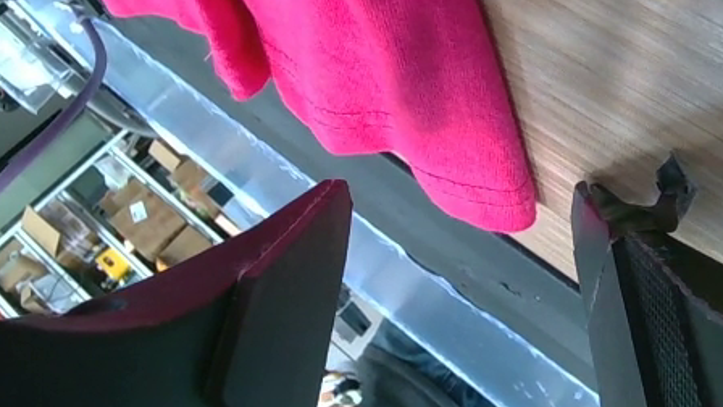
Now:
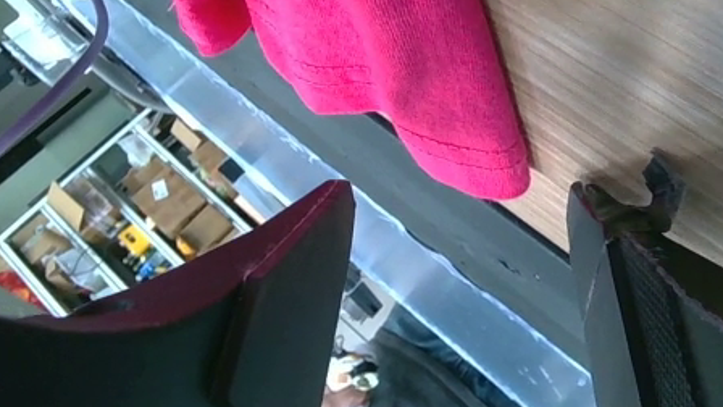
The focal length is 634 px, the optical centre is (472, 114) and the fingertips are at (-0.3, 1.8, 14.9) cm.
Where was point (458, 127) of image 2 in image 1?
[473, 170]
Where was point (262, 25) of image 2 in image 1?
[280, 72]
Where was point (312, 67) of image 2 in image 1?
[332, 113]
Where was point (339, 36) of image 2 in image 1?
[359, 86]
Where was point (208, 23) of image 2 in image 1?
[241, 71]
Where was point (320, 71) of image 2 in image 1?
[339, 117]
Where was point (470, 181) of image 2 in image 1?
[482, 217]
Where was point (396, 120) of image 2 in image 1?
[413, 162]
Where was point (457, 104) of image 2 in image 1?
[474, 150]
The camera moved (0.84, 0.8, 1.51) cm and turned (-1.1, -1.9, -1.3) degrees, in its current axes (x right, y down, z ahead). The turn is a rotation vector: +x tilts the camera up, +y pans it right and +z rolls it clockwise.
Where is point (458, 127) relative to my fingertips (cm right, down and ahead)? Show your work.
In image 1: (473, 170)
Lens distortion: small
With the camera's turn undone = (473, 170) rotated by (1.1, 1.9, 1.3) degrees = (493, 158)
Disparity in x = 493 - 458 = 35 px
Pixels from centre = 493 - 472 = 21 px
Depth = (focal length * move right - pixels from centre * move ahead) / disparity = (634 * 0.84 - 21 * 1.51) / 35 = (532.56 - 31.71) / 35 = 500.85 / 35 = 14.3 cm
Right of the camera = (x - centre x) * depth / focal length = (458 - 472) * 14.3 / 634 = -0.3 cm
Down from the camera = (y - centre y) * depth / focal length = (127 - 114) * 14.3 / 634 = 0.3 cm
From the fingertips = (right, down, depth) - fingertips = (-0.3, 0.3, 14.3) - (-0.3, 1.8, 14.9) = (0.0, -1.5, -0.6) cm
Between the fingers? maybe
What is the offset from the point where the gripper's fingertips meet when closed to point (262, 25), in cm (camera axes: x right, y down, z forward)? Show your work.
In image 1: (280, 72)
Lens distortion: small
With the camera's turn undone = (280, 72) rotated by (1.1, 1.9, 1.3) degrees = (304, 56)
Disparity in x = 304 - 262 = 42 px
Pixels from centre = 304 - 472 = -168 px
Depth = (focal length * move right - pixels from centre * move ahead) / disparity = (634 * 0.84 - (-168) * 1.51) / 42 = (532.56 - (-253.68)) / 42 = 786.24 / 42 = 18.7 cm
Right of the camera = (x - centre x) * depth / focal length = (262 - 472) * 18.7 / 634 = -6.2 cm
Down from the camera = (y - centre y) * depth / focal length = (25 - 114) * 18.7 / 634 = -2.6 cm
From the fingertips = (right, down, depth) - fingertips = (-6.2, -2.6, 18.7) - (-0.3, 1.8, 14.9) = (-5.9, -4.4, 3.8) cm
Between the fingers? no
